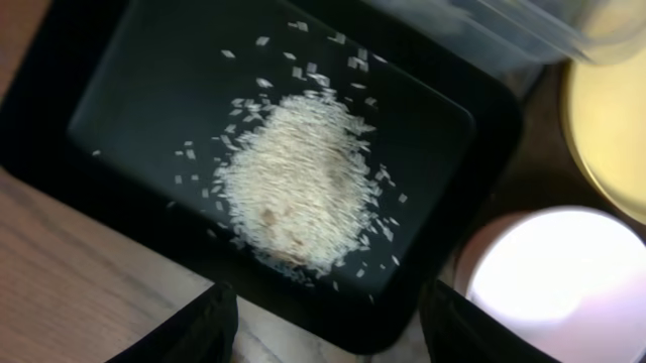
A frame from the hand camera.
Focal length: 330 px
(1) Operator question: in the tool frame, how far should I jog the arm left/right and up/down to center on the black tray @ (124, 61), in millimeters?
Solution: 135 mm to the left / 49 mm up.
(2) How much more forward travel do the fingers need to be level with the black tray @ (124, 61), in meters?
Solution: Around 0.162 m.
